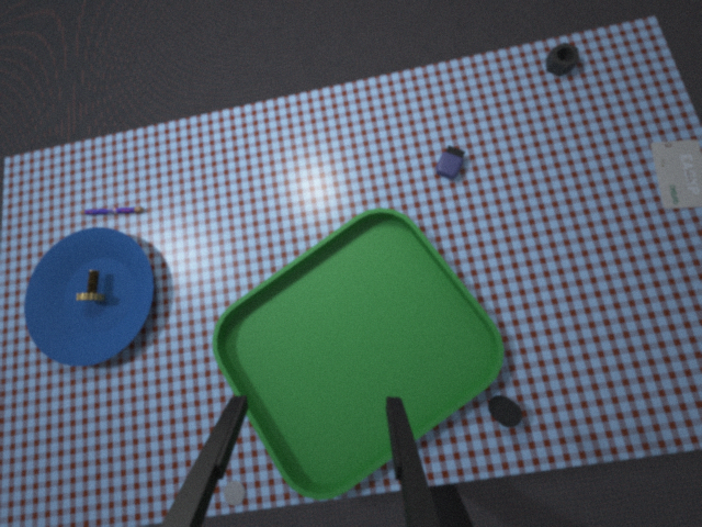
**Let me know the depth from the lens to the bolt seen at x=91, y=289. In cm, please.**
roughly 40.4cm

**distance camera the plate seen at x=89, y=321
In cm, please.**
roughly 41.6cm

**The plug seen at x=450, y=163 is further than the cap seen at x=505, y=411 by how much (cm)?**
roughly 6.2cm

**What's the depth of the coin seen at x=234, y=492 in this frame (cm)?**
roughly 36.5cm

